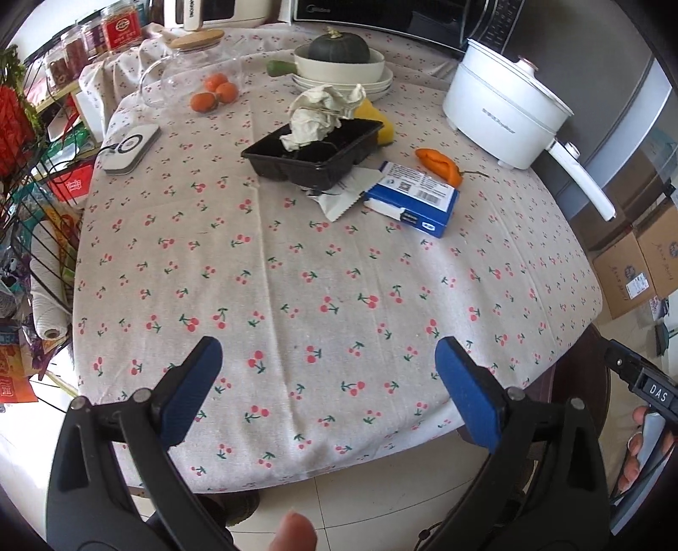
camera range to pixel (414,140) (inches): 13.2
depth reading for pixel (297,162) (inches): 8.2
white electric pot (x, y): (504,114)
pixel (418,127) distance from the crumpled tissue at (322,117) (inches): 8.0
